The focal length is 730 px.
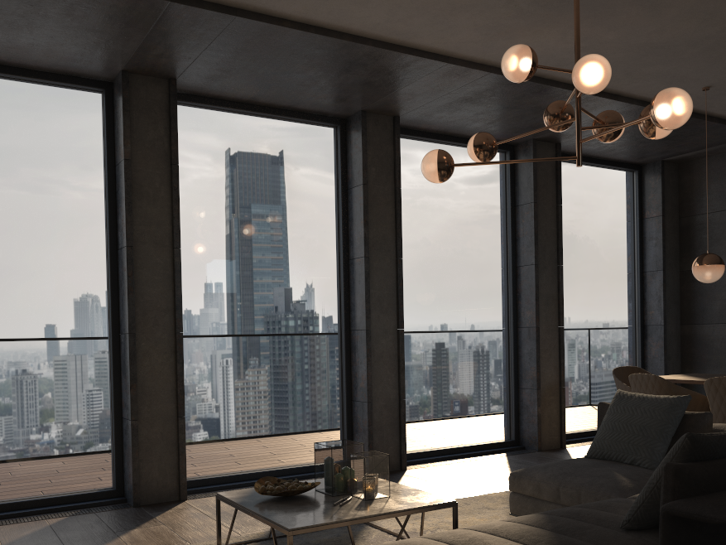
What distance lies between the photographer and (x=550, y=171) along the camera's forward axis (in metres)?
7.29

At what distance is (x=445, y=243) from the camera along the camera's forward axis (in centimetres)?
689

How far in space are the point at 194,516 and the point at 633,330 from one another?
18.1 ft

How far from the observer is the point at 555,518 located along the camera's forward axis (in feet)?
9.58

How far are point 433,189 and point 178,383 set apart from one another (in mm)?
3021

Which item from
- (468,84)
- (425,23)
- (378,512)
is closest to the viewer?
(378,512)

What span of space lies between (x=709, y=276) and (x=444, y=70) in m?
2.61

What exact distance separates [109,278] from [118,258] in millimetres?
162

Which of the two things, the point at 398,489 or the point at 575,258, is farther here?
the point at 575,258

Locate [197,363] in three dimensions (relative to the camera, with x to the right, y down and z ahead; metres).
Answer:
(-1.27, 0.69, 5.57)

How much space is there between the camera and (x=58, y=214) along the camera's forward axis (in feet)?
16.9

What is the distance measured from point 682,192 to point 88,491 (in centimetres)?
681

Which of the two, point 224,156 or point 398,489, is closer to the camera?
point 398,489

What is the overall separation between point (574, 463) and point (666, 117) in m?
1.97

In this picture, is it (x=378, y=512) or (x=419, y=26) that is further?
(x=419, y=26)

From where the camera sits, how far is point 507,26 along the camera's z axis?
4715 mm

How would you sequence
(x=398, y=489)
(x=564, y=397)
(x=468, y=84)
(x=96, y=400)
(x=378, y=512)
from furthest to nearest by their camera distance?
(x=564, y=397)
(x=468, y=84)
(x=96, y=400)
(x=398, y=489)
(x=378, y=512)

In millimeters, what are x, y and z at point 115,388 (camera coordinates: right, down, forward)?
(-1774, 833, 5198)

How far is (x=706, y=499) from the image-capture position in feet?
7.77

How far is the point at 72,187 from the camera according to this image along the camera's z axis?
5.23m

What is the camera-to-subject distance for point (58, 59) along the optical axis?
4982 millimetres

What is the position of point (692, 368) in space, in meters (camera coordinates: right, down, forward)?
(3.65, 1.06, 8.01)

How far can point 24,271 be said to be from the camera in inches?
197
